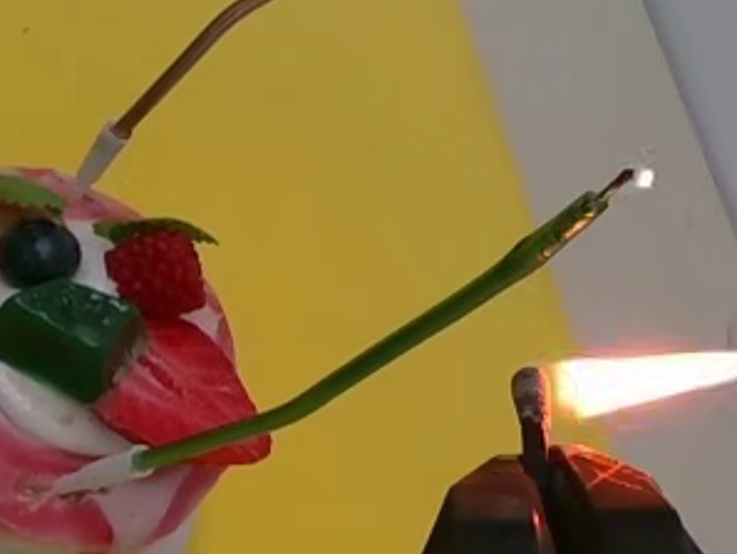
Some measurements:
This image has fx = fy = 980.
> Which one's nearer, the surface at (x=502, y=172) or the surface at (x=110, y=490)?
The surface at (x=110, y=490)
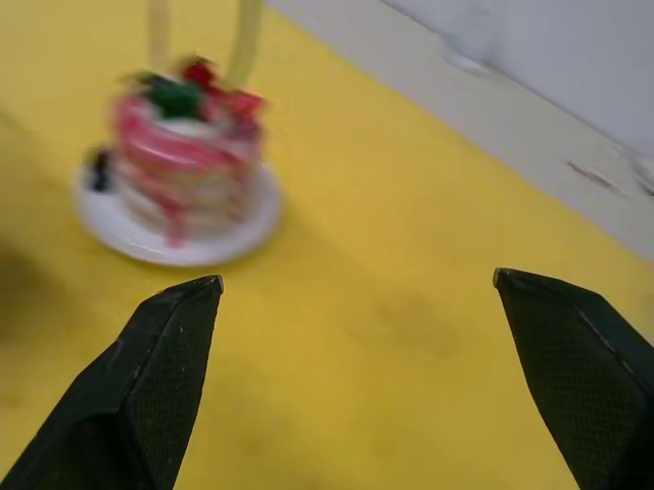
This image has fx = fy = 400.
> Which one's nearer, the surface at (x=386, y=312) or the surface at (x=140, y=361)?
The surface at (x=140, y=361)
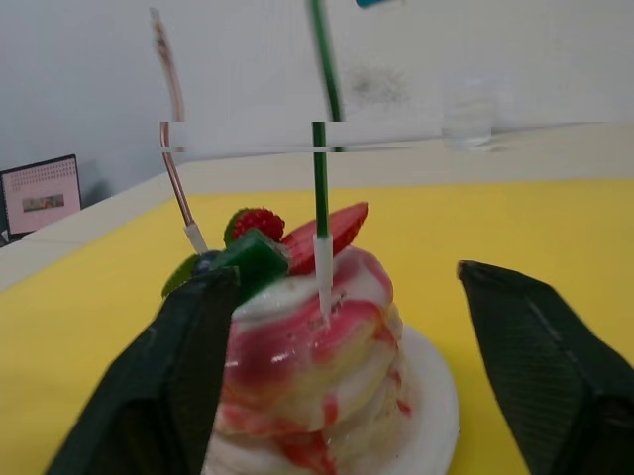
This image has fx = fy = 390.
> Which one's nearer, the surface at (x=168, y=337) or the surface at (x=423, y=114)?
The surface at (x=168, y=337)
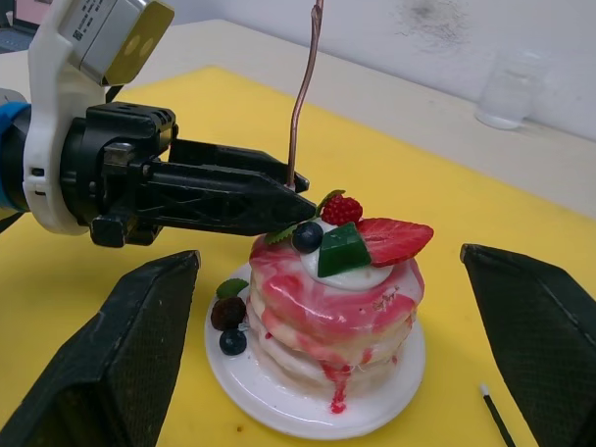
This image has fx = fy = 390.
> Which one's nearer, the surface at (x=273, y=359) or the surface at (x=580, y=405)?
The surface at (x=580, y=405)
